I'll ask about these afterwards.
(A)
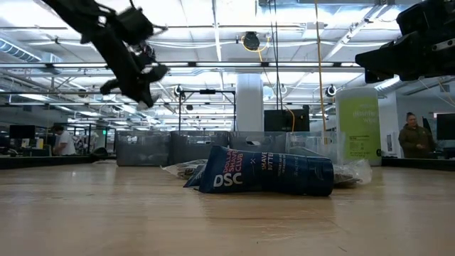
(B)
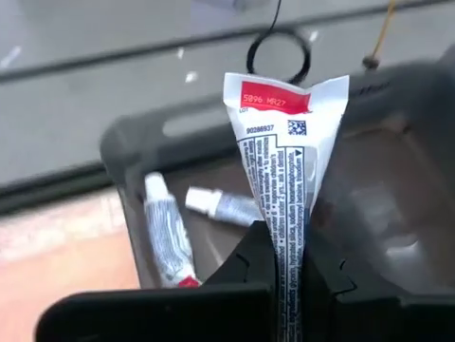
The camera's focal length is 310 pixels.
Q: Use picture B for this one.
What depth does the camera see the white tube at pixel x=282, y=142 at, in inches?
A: 3.3 inches
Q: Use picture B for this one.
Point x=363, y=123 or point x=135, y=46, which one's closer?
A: point x=363, y=123
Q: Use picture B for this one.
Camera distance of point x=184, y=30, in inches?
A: 67.2 inches
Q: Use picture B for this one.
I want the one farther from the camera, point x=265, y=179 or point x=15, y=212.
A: point x=15, y=212
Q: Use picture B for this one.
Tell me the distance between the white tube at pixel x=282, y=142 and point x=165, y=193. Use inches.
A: 7.3 inches
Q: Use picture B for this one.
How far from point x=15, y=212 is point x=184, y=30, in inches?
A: 65.1 inches
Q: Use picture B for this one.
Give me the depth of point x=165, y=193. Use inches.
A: 10.1 inches
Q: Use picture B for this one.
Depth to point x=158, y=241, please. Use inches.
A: 9.1 inches
